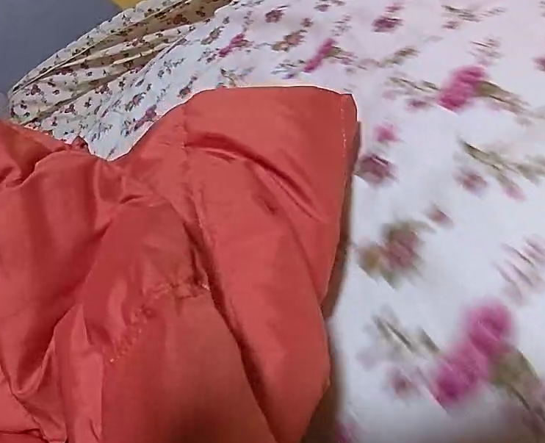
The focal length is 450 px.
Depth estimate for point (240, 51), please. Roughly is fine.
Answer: 35 cm
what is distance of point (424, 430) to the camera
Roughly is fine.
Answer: 11 cm
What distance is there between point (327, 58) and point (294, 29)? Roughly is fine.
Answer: 7 cm
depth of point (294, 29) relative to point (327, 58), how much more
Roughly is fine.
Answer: 5 cm
